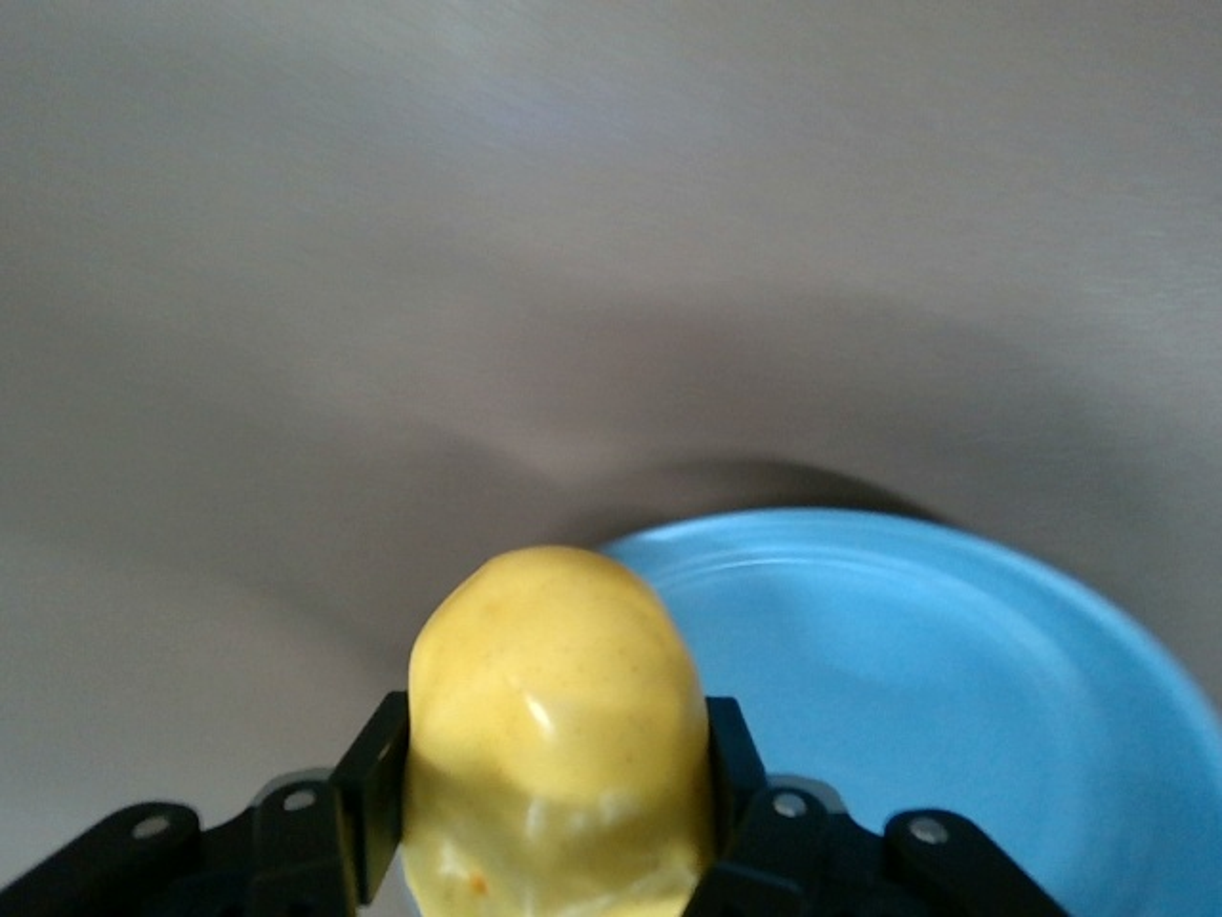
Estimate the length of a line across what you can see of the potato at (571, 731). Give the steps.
Real size ≈ 5.3 cm
Edges: (409, 731), (707, 731)
Size in pixels = 707 - 409 = 298 px
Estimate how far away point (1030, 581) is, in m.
0.158
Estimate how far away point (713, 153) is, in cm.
15.4
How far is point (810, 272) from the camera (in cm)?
15.8
